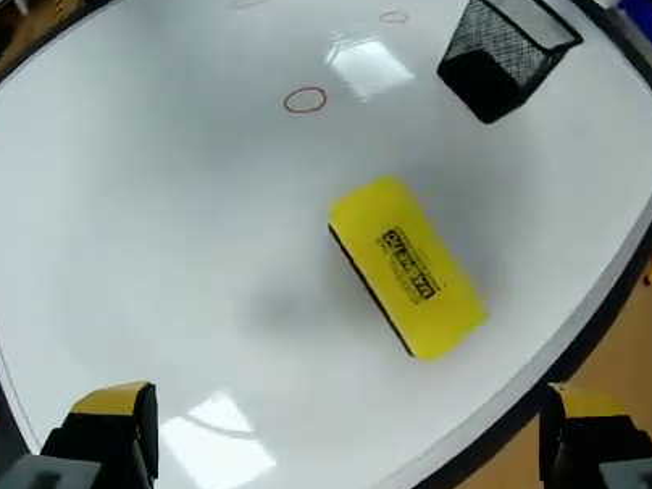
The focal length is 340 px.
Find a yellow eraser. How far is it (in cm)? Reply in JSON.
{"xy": [431, 304], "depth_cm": 18.9}
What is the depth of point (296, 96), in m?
0.250
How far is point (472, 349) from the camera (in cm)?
21.1
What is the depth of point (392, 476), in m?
0.182
